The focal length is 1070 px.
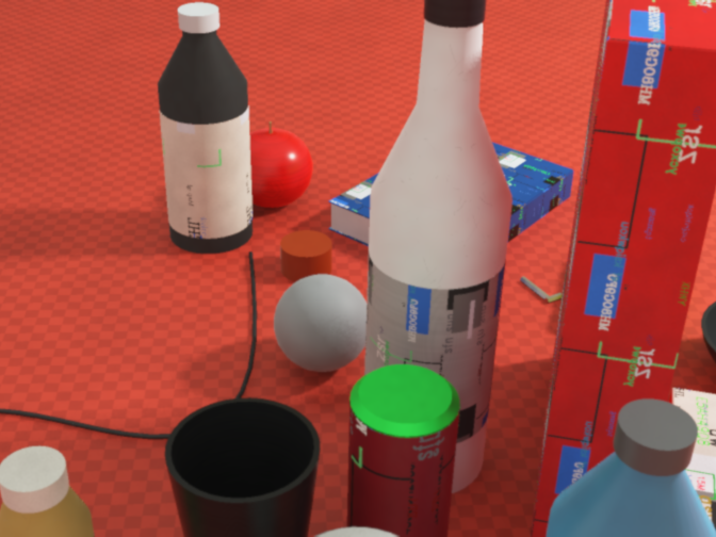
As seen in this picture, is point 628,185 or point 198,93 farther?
point 198,93

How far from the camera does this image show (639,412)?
0.41 metres

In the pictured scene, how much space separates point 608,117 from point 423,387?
0.16m

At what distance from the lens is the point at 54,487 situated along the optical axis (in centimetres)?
48.0

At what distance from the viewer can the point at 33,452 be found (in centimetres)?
49.5

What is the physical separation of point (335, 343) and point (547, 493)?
19.5 cm

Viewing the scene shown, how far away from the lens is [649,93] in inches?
17.23

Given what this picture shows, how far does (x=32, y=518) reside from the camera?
0.48 m

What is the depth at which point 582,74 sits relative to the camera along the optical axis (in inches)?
47.77

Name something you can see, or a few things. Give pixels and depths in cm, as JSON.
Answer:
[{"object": "hex key", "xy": [540, 291], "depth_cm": 82.6}, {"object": "bottle", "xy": [206, 139], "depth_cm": 81.5}]

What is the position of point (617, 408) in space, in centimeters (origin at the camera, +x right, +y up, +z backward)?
(12.7, -6.9, -52.4)

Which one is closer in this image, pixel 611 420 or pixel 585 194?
pixel 585 194

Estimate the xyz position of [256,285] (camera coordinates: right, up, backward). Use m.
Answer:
(-0.079, -0.013, -0.833)

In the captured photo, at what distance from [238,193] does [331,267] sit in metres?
0.10

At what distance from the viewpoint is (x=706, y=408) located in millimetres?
659

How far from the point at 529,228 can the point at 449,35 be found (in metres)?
0.42

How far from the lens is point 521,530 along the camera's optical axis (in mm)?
622

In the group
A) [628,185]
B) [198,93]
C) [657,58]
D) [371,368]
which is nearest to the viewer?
[657,58]
